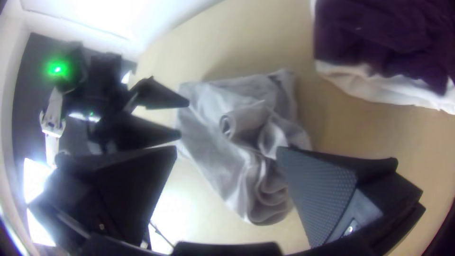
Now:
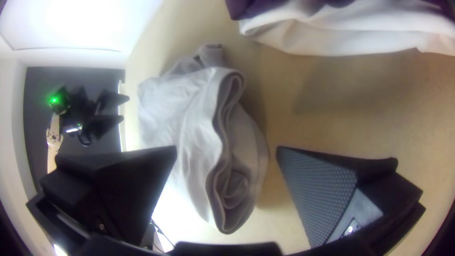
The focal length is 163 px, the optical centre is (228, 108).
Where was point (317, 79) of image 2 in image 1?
[362, 113]
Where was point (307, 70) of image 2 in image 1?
[357, 107]
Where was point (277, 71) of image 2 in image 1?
[338, 104]
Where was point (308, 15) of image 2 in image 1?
[367, 76]
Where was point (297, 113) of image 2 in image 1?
[348, 133]
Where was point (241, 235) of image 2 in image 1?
[283, 229]
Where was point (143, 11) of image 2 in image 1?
[171, 8]
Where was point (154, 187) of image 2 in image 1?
on the gripper
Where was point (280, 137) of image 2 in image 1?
[334, 147]
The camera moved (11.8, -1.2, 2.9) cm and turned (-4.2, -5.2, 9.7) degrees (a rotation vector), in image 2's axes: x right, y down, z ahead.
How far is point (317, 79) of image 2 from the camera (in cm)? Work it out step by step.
In image 1: (362, 113)
Lens distortion: too large to triangulate
Estimated depth ≈ 11.4 cm
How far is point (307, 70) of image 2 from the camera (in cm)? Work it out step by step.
In image 1: (357, 107)
Lens distortion: too large to triangulate
Estimated depth ≈ 11.9 cm
